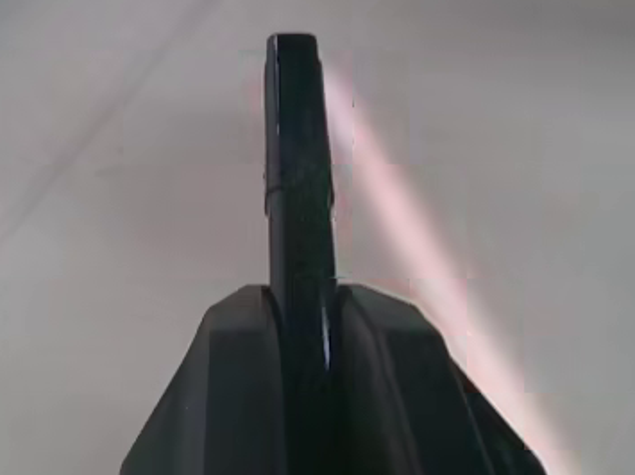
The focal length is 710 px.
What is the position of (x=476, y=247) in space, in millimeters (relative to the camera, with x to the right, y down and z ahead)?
(46, 3, 214)

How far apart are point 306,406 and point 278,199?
0.109 ft

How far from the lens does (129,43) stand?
302 mm

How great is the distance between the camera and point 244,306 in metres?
0.087

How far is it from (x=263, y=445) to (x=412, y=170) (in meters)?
0.182

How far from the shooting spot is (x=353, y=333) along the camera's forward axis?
8.4 centimetres

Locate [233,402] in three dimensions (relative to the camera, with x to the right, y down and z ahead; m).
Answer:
(-0.008, 0.016, 0.067)

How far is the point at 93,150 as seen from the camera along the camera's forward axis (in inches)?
10.18

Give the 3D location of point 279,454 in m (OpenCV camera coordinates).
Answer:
(-0.003, 0.019, 0.062)

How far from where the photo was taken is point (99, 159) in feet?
0.837

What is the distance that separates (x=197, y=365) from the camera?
0.242ft

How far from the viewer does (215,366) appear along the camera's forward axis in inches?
2.83

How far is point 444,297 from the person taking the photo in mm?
204

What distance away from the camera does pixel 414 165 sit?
23.8 cm

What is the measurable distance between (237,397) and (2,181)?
216 mm
